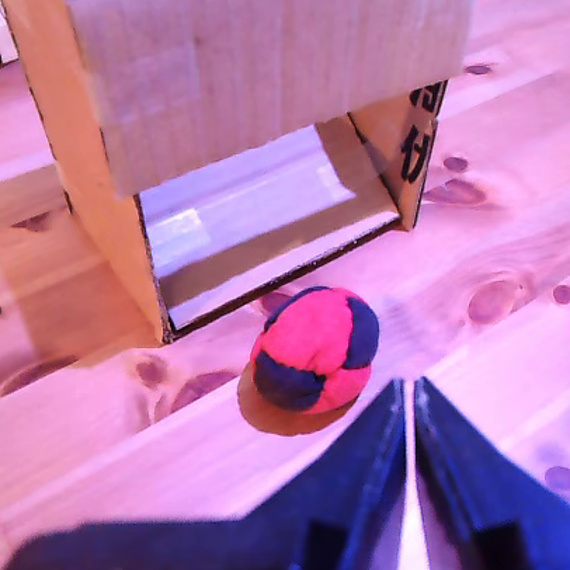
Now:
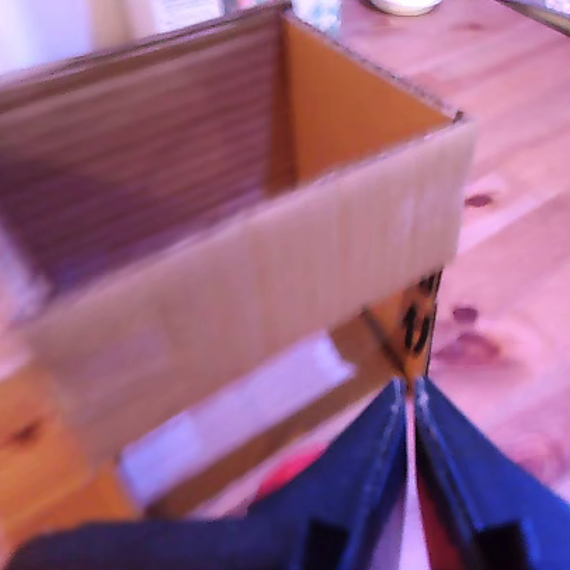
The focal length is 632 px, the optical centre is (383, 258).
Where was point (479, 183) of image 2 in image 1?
[480, 54]
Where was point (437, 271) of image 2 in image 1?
[442, 81]
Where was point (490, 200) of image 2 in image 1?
[489, 69]
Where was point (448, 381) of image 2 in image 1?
[436, 217]
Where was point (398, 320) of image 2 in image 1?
[397, 147]
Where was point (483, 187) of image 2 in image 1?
[484, 58]
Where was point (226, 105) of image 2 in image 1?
out of view
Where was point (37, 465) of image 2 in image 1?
[47, 248]
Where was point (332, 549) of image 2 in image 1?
on the gripper
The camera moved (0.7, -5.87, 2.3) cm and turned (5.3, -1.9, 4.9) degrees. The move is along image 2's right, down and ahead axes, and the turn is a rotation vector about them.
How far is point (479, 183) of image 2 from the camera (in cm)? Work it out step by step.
Match in image 1: (480, 54)
Lens distortion: small
Without the rotation = (480, 54) rotated by (-5.3, 1.9, -4.9) degrees = (484, 108)
Parallax in y = 108 - 183 = -75 px
Pixels from centre = 108 - 258 = -150 px
Depth = (focal length * move down - pixels from centre * move ahead) / parallax = (632 * (-5.87) - (-150) * 2.3) / (-75) = (-3709.84 - (-345)) / (-75) = -3364.84 / (-75) = 44.9 cm
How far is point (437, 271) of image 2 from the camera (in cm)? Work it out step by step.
Match in image 1: (442, 81)
Lens distortion: small
Without the rotation = (442, 81) rotated by (-5.3, 1.9, -4.9) degrees = (449, 137)
Parallax in y = 137 - 271 = -134 px
Pixels from centre = 137 - 258 = -121 px
Depth = (focal length * move down - pixels from centre * move ahead) / parallax = (632 * (-5.87) - (-121) * 2.3) / (-134) = (-3709.84 - (-278.3)) / (-134) = -3431.54 / (-134) = 25.6 cm
